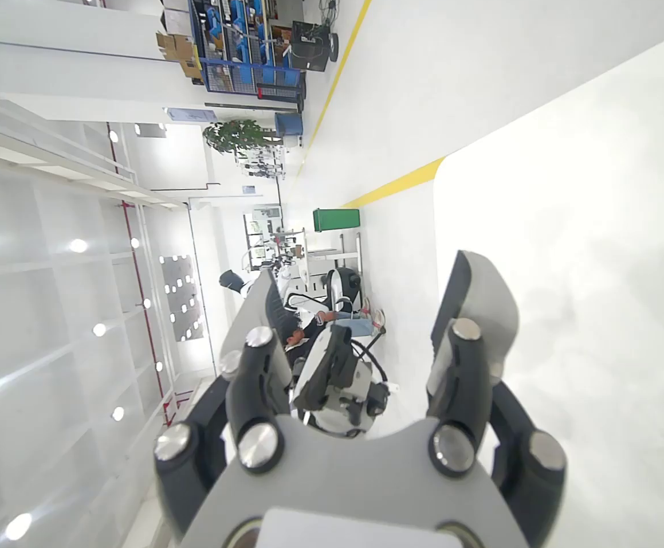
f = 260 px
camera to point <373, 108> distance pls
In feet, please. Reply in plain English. Looks like 7.0 feet.
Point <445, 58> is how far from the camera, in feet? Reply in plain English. 4.1 feet.
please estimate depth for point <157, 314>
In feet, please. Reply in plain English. 22.2 feet from the camera.
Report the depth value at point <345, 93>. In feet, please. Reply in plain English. Its depth is about 9.0 feet.
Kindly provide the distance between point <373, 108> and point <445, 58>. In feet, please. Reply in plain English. Roughly 3.2 feet.
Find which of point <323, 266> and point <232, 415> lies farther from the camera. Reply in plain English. Point <323, 266> is deeper.
